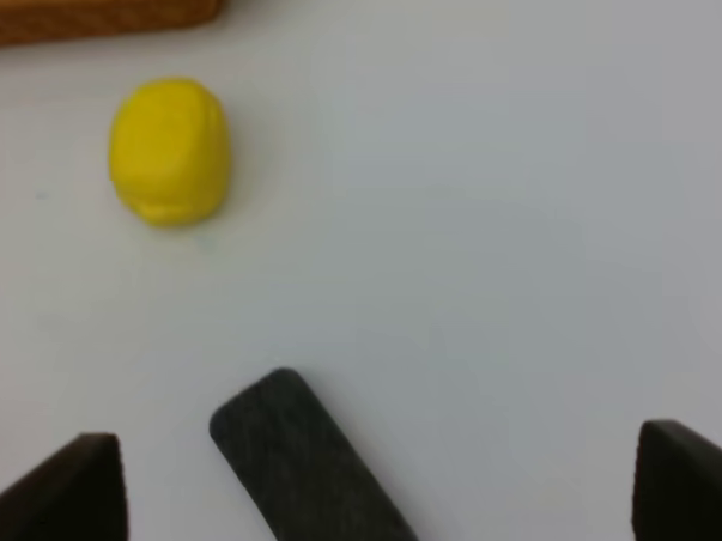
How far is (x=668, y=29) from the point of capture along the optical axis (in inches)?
17.28

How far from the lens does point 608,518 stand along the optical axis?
32.5 cm

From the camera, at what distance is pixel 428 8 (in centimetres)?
45.5

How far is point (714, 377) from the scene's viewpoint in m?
0.349

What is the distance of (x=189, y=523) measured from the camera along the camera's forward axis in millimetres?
331

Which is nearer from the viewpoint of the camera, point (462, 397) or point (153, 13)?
point (462, 397)

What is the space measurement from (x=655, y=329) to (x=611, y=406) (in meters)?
0.046

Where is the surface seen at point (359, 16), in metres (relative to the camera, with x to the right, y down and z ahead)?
(-0.001, -0.158, 0.455)

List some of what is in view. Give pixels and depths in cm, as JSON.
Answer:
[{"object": "eraser", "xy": [314, 472], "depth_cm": 31.8}, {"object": "lemon", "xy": [170, 149], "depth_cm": 35.0}]

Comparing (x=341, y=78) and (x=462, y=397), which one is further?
(x=341, y=78)

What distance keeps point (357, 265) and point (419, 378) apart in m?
0.069

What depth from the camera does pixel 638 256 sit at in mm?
376

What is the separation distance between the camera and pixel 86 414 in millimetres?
353

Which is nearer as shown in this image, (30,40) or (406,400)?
(406,400)

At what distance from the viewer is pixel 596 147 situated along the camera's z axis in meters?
0.405

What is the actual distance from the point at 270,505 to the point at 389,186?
0.181 meters

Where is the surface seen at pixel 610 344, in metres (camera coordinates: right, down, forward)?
(0.122, 0.036, 0.357)

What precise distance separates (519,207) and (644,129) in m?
0.087
